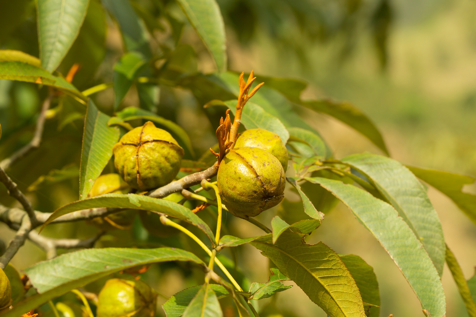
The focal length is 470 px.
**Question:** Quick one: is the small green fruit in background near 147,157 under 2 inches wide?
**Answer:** Yes

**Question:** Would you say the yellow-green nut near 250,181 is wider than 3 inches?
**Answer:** No

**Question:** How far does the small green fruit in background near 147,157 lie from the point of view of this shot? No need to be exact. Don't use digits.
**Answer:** Eleven inches

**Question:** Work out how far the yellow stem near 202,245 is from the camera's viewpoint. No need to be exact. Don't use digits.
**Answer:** Ten inches

